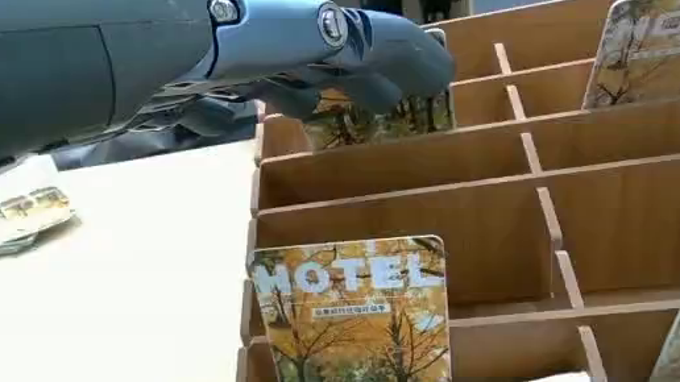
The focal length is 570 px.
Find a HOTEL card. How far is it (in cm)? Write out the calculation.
Location: (352, 320)
Edge pixels: (265, 330), (447, 313)
Size in pixels = sqrt((447 - 265)^2 + (330 - 313)^2) = 183 px
True size: about 5.4 cm
Distance from the camera = focal length * true size / size in pixels = 570 * 5.4 / 183 = 16.8 cm
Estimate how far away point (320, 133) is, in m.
0.211
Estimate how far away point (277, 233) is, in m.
0.208
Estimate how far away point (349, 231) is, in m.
0.205
